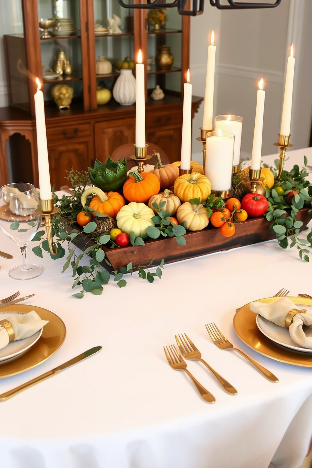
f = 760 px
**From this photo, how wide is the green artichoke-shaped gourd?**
0.09 metres.

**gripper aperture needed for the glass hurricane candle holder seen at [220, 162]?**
0.06 metres.

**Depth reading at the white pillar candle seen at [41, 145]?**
1.46 metres.

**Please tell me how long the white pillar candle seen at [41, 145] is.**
0.24 metres.

